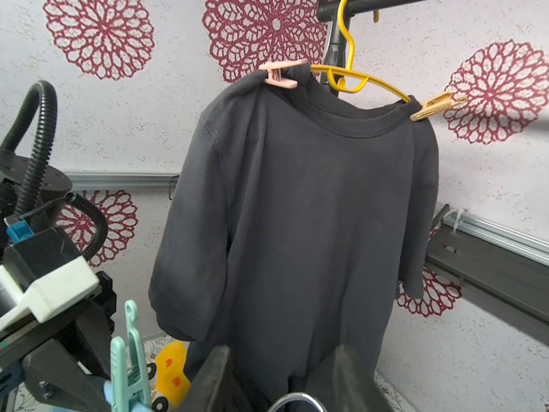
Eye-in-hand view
Please tell me the depth of pixel [239, 158] as seen from the camera. Tell me briefly.
13.2 in or so.

Could you estimate how far pixel [28, 411] is from the camera? Answer in a sentence.
It's roughly 20.6 in from the lens.

Give me the depth of pixel [474, 386]. Tell me briefly.
Somewhere near 22.1 in.

Is pixel [161, 116] more than 20 in from where the picture was taken?
Yep

Estimate the camera's range to pixel [439, 210]. Answer in a sentence.
Pixel [439, 210] sits about 21.9 in away.

What distance is pixel [366, 168] from the camera at? Tell me briefly.
Maybe 16.5 in.

